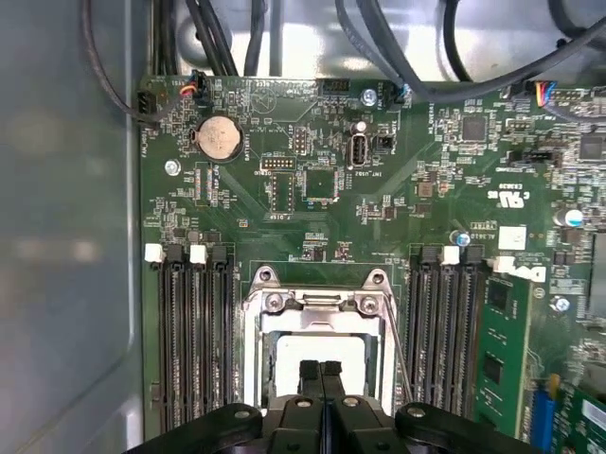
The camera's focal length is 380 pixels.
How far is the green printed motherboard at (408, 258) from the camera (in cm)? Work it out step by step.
Real span ≈ 21.6 cm
Opposite edges: (144, 257), (591, 260)
Span in pixels = √((591 - 144)² + (260 - 257)²) = 447 px
Distance = focal length × real span / span in pixels = 380 × 21.6 / 447 = 18.4 cm
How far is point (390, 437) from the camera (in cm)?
9.1
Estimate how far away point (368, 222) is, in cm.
18.5
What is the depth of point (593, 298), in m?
0.185
